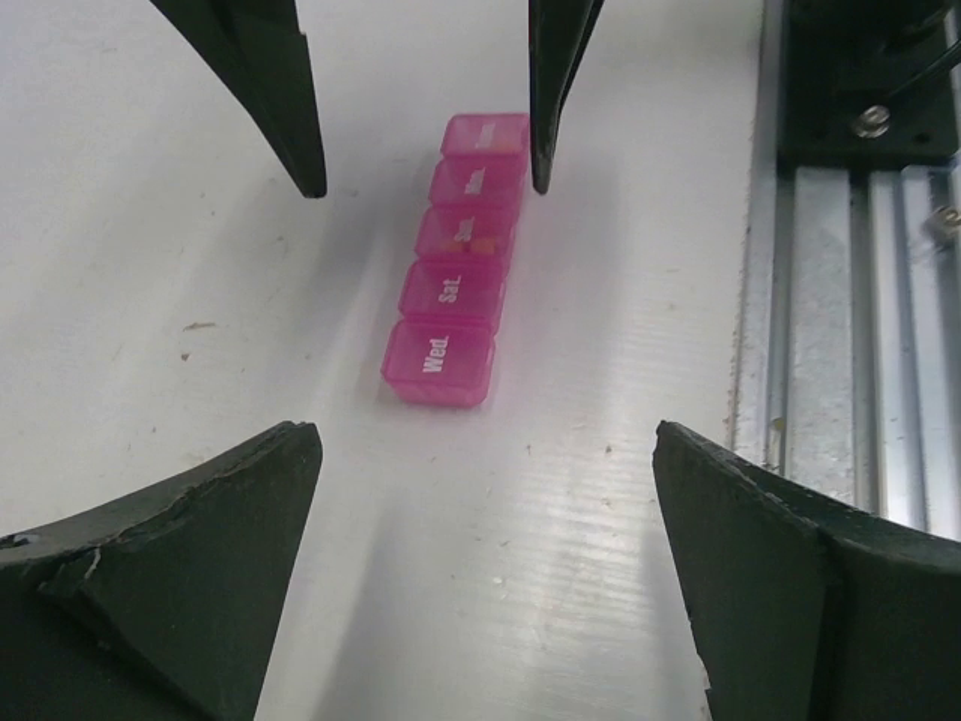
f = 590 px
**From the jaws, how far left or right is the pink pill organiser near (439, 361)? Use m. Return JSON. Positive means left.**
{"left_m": 0.016}

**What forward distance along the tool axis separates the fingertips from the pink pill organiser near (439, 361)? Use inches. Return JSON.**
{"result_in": 2.3}

